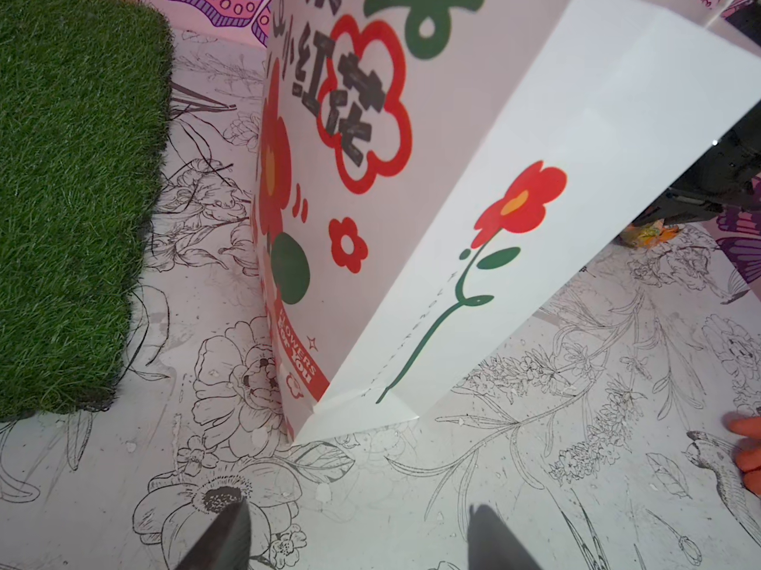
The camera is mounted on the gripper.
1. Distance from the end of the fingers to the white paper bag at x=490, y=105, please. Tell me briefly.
101 mm, roughly.
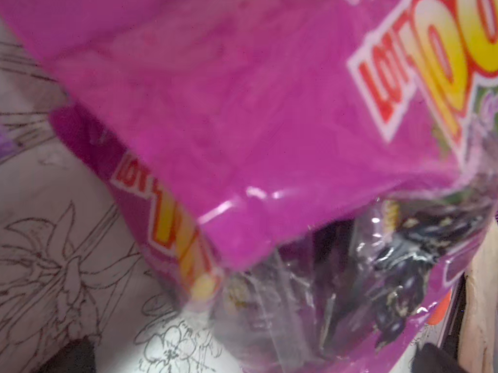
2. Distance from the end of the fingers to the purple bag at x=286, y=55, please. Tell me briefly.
82 mm, roughly.
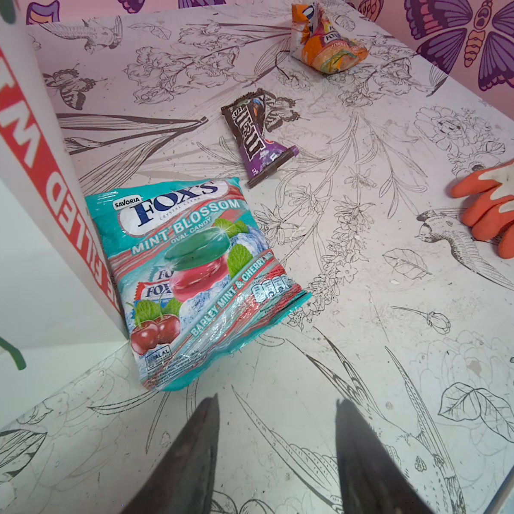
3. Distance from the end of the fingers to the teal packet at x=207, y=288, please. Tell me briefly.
125 mm, roughly.
